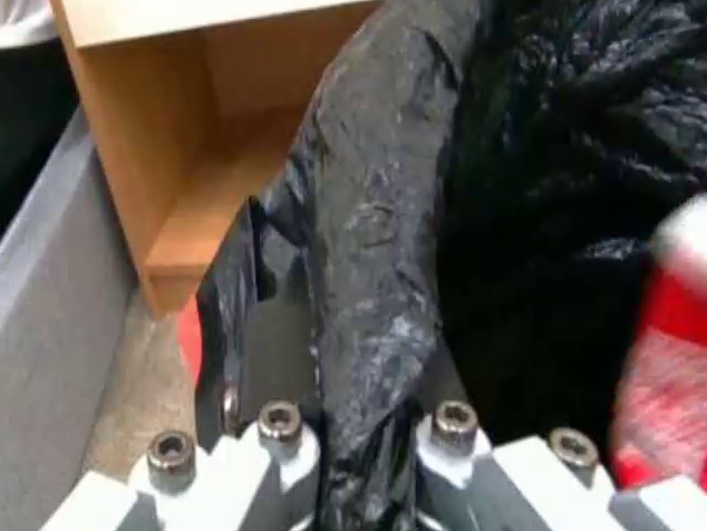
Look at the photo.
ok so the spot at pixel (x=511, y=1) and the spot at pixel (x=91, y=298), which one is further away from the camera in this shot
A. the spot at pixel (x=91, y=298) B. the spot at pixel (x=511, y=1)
A.
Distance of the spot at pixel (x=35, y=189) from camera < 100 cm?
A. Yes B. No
A.
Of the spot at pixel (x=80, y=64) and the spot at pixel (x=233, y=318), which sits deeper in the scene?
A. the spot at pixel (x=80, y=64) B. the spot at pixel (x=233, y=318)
A.
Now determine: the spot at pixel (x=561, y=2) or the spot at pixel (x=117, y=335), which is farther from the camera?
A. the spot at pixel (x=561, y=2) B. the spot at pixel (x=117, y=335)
B.
